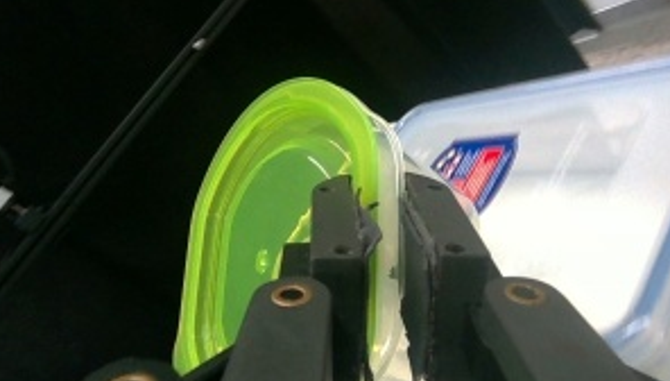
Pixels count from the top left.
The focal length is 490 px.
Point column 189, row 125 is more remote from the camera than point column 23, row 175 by 180 millimetres.
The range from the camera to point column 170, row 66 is 1116 millimetres.
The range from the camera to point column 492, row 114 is 248 millimetres.
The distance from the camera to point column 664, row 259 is 143 millimetres.
